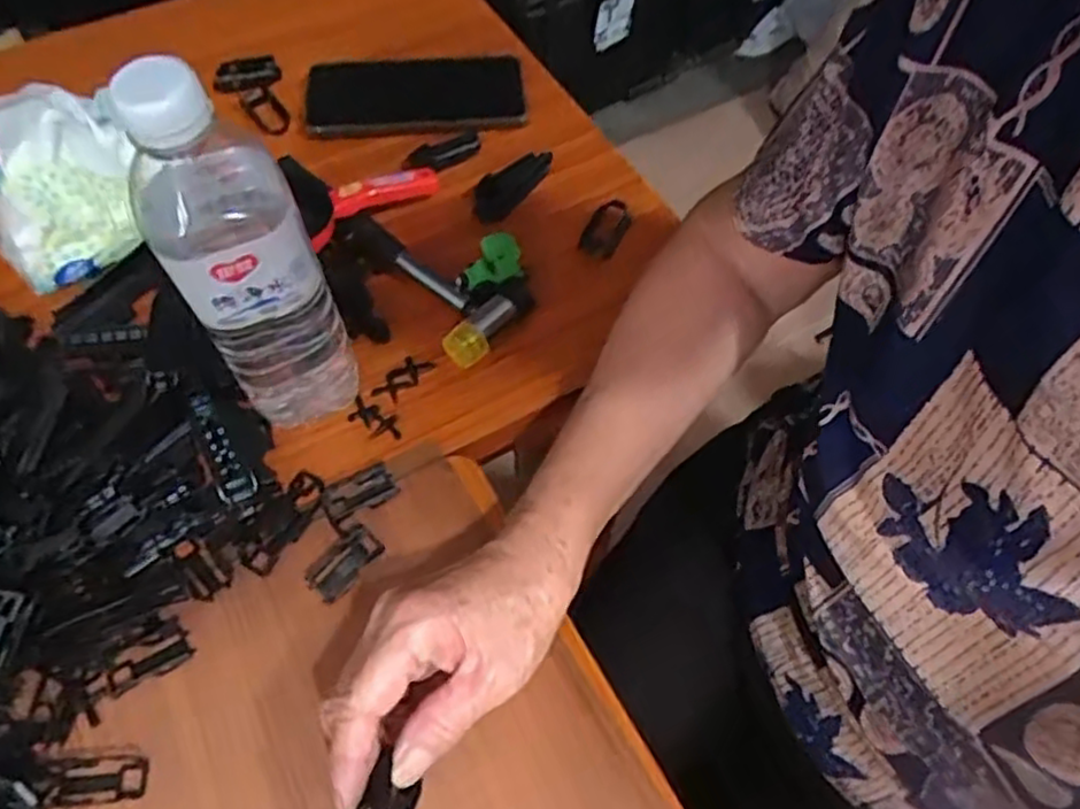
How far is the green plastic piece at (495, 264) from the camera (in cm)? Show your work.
Opposite edges: (460, 276), (521, 257)
Physical span ≈ 4.0 cm
Span in pixels = √((521 − 460)² + (276 − 257)²) = 64 px
Focal length ≈ 780 px
Distance from the camera = focal length × physical span / span in pixels = 780 × 4.0 / 64 = 48.8 cm
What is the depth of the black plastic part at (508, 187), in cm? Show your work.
Opposite edges: (478, 220), (550, 151)
Physical span ≈ 6.9 cm
Span in pixels = √((550 − 478)² + (220 − 151)²) = 100 px
Distance from the camera = focal length × physical span / span in pixels = 780 × 6.9 / 100 = 53.8 cm
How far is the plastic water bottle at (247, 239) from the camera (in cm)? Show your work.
Opposite edges: (138, 57), (318, 417)
Physical span ≈ 19.2 cm
Span in pixels = √((318 − 138)² + (417 − 57)²) = 402 px
Distance from the camera = focal length × physical span / span in pixels = 780 × 19.2 / 402 = 37.3 cm
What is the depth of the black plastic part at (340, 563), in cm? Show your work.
Opposite edges: (372, 531), (314, 590)
Physical span ≈ 4.3 cm
Span in pixels = √((372 − 314)² + (590 − 531)²) = 83 px
Distance from the camera = focal length × physical span / span in pixels = 780 × 4.3 / 83 = 40.4 cm
